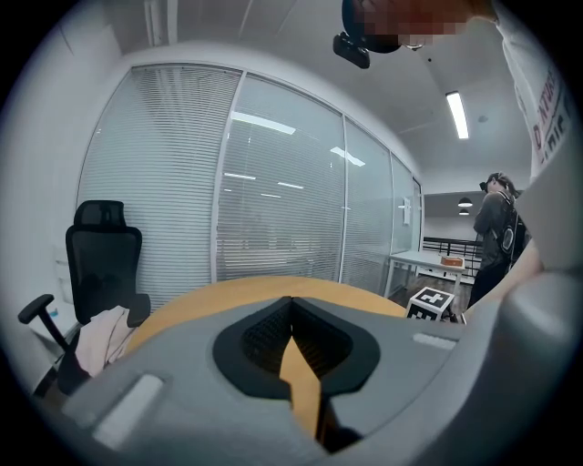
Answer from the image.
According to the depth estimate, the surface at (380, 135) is 167 cm from the camera.
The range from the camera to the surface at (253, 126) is 85 cm.
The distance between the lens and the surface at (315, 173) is 112 cm.
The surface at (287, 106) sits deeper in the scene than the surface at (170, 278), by 28 cm.
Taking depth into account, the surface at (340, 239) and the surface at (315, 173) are 66 cm apart.
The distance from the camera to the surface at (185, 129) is 65 cm.
